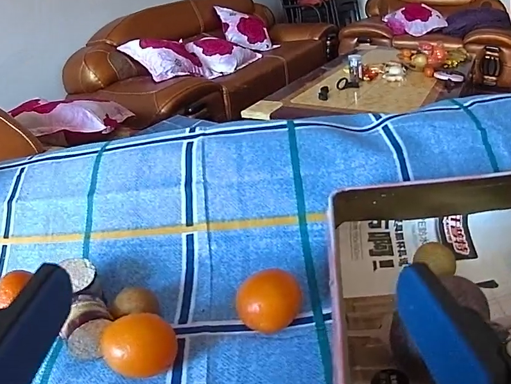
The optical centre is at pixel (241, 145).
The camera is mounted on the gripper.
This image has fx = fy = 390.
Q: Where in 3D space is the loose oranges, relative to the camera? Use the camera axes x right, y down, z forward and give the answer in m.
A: [0.019, 0.076, 0.195]
